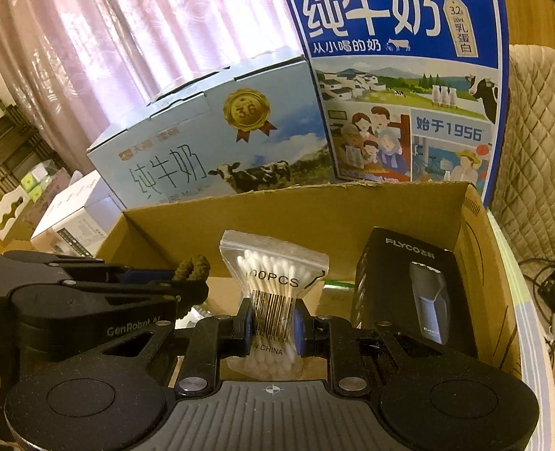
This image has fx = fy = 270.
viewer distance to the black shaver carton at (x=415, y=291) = 0.153 metres.
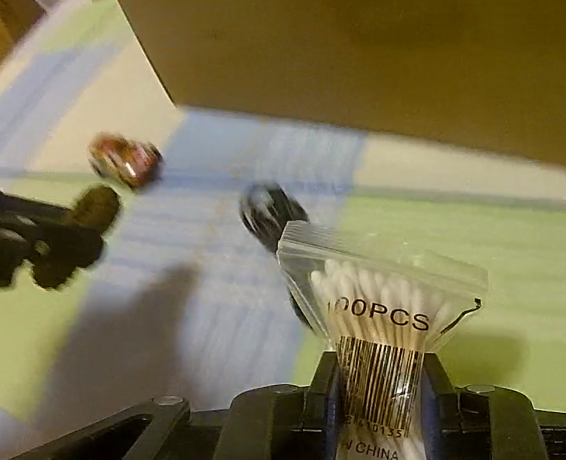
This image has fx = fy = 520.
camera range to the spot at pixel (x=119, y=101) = 0.420 metres.
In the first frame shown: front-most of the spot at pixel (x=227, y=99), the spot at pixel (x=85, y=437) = The spot at pixel (x=85, y=437).
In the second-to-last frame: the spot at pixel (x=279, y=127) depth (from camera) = 0.269 metres.
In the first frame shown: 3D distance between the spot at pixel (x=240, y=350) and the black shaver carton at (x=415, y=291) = 0.119 metres.
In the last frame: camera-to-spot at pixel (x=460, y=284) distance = 0.132 metres.
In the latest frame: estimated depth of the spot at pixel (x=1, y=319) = 0.313 metres.
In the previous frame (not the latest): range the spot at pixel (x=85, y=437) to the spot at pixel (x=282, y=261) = 0.120 metres.
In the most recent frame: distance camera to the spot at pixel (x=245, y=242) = 0.289 metres.
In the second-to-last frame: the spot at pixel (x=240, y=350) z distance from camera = 0.089 metres.
